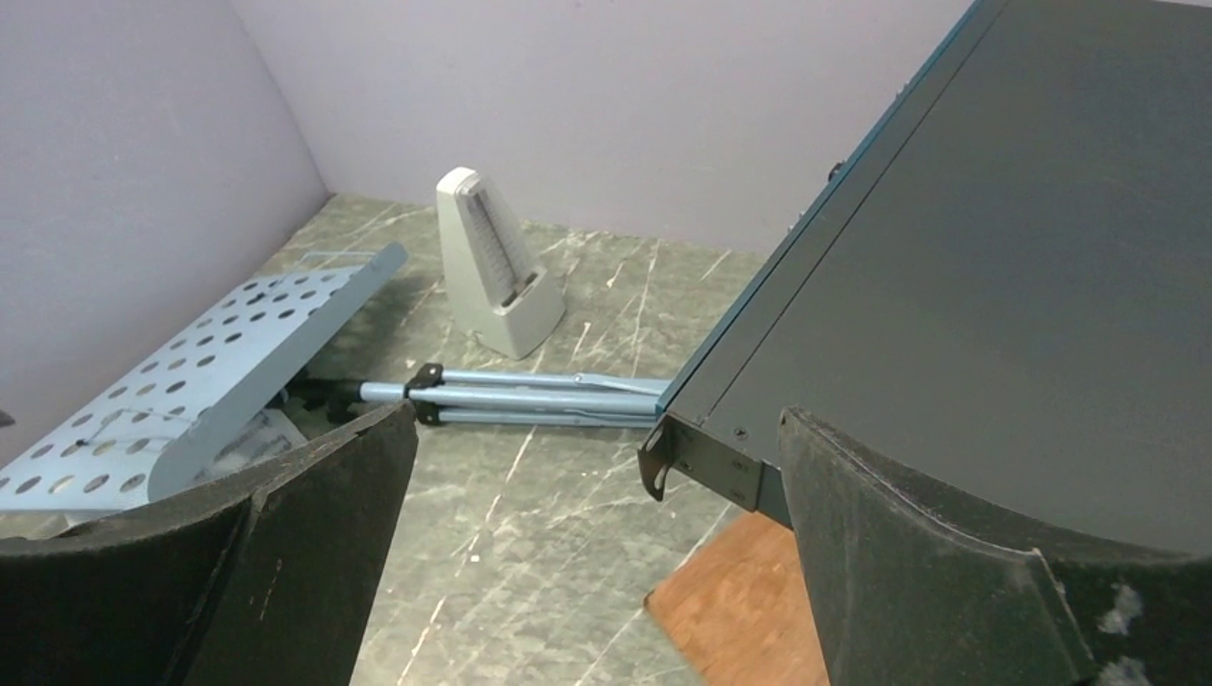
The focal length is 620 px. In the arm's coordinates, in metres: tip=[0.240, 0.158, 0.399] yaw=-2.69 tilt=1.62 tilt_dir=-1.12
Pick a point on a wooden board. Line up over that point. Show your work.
Wooden board: at (729, 608)
Going straight down, the gripper lands at: (635, 555)
Gap right in the picture: about 0.035 m
Gap up in the picture: about 0.086 m (measured parallel to the ground, though from here the point appears below the landing spot)
Picture right, in the arm's axes = (cos(yaw), sin(yaw)) = (cos(-2.69), sin(-2.69)) = (-0.900, -0.436)
Picture up, in the arm's axes = (-sin(yaw), cos(yaw)) = (0.436, -0.900)
Move = gap right * picture right + gap up * picture up = 0.035 * (-0.900, -0.436) + 0.086 * (0.436, -0.900) = (0.006, -0.093) m
Target = tip + move = (0.240, 0.158) + (0.006, -0.093) = (0.246, 0.065) m
Distance to move = sqrt(0.006^2 + (-0.093)^2) = 0.093 m
Lined up before the move (within 0.02 m)? 0.093 >= 0.02, so no
